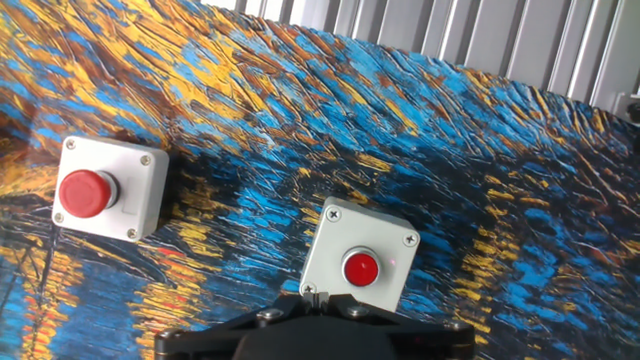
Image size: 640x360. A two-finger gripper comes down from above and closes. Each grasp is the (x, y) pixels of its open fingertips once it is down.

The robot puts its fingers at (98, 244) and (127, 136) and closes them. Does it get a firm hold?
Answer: Yes

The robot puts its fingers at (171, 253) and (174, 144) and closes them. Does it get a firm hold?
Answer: No

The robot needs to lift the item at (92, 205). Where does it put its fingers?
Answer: [[92, 242], [103, 133]]

